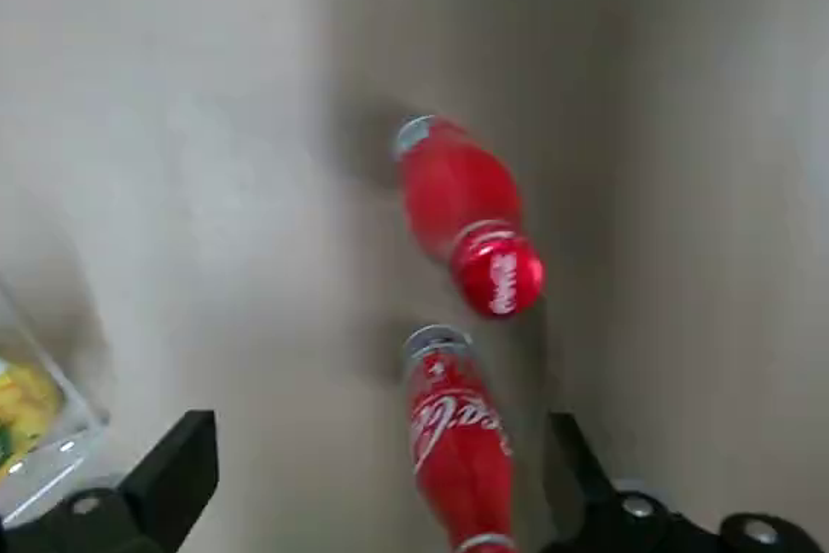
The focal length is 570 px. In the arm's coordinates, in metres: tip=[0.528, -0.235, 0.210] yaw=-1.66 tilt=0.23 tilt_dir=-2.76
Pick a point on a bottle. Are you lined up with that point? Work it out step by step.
Bottle: pixel (461, 456)
Going straight down, the gripper lands at: (370, 210)
Gap right in the picture ~ 0.040 m
Gap up in the picture ~ -0.096 m
Picture right, in the arm's axes = (cos(yaw), sin(yaw)) = (cos(-1.66), sin(-1.66)) = (-0.089, -0.996)
Picture up, in the arm's axes = (-sin(yaw), cos(yaw)) = (0.996, -0.089)
Move = gap right * picture right + gap up * picture up = 0.040 * (-0.089, -0.996) + (-0.096) * (0.996, -0.089) = (-0.099, -0.031) m
Goal = tip + move = (0.528, -0.235) + (-0.099, -0.031) = (0.429, -0.266) m
Distance to move = sqrt((-0.099)**2 + (-0.031)**2) = 0.104 m
Lined up (within 0.02 m)? 0.104 >= 0.02, so no
